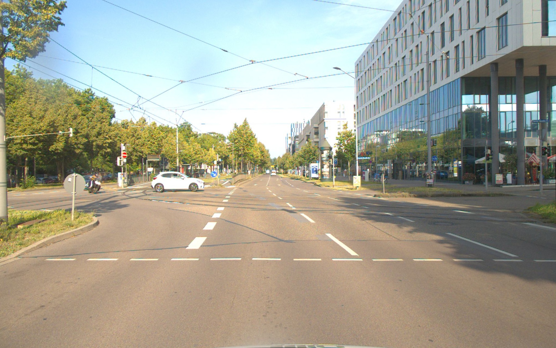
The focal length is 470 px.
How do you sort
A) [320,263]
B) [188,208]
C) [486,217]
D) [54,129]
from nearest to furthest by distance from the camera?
1. [320,263]
2. [486,217]
3. [188,208]
4. [54,129]

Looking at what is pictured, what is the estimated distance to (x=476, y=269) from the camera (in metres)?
7.28

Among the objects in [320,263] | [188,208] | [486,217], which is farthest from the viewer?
[188,208]

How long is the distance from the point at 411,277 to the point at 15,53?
368 inches

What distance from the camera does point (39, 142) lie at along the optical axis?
55667mm

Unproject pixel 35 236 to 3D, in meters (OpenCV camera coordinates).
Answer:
(-5.37, 1.35, 10.17)

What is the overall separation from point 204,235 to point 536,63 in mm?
42255

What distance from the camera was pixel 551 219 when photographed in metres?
13.8

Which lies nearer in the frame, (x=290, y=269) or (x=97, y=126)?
(x=290, y=269)

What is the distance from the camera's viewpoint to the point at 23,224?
1287 cm

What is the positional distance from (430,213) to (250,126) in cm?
6108

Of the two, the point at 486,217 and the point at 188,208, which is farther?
the point at 188,208

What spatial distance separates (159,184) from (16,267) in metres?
28.5

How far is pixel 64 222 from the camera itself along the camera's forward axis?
1286cm

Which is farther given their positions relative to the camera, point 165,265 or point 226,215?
point 226,215

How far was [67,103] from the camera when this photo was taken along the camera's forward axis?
6439 cm

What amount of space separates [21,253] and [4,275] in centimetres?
175

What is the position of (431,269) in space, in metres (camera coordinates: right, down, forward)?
(2.33, 1.46, 7.31)

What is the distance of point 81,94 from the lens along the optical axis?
78.7 meters

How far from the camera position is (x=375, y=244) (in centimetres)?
967

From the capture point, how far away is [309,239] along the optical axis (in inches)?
409

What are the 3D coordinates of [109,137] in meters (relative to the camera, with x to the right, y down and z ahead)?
(-27.50, -5.02, 74.07)

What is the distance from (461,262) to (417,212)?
8994 millimetres
